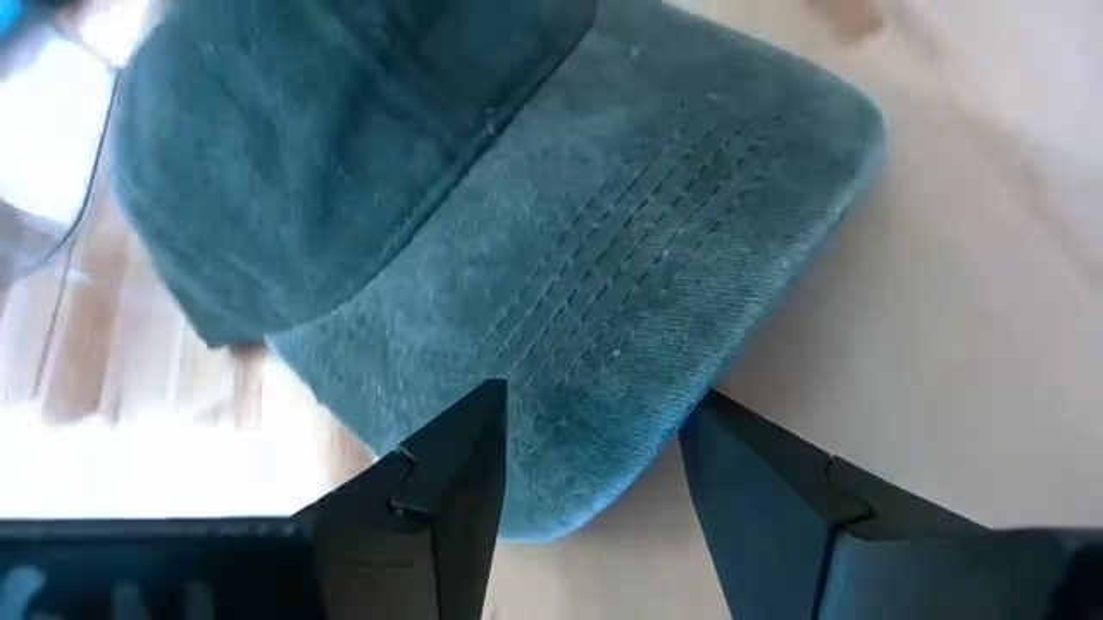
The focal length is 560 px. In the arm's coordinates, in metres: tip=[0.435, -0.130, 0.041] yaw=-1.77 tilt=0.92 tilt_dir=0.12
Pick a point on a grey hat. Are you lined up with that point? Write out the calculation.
Grey hat: pixel (461, 192)
Where the gripper would land if lowered straight down: (617, 421)
Offset right in the image ~ -0.041 m
Offset up in the image ~ 0.072 m
Image right, in the arm's axes = (cos(yaw), sin(yaw)) = (cos(-1.77), sin(-1.77)) = (-0.198, -0.980)
Image up, in the arm's axes = (-sin(yaw), cos(yaw)) = (0.980, -0.198)
Move = offset right * image right + offset up * image up = -0.041 * (-0.198, -0.980) + 0.072 * (0.980, -0.198) = (0.079, 0.026) m
Goal = tip + move = (0.435, -0.130) + (0.079, 0.026) = (0.514, -0.104) m
Length of the move = sqrt(0.079**2 + 0.026**2) = 0.083 m
Lined up (within 0.02 m)? 0.083 >= 0.02, so no
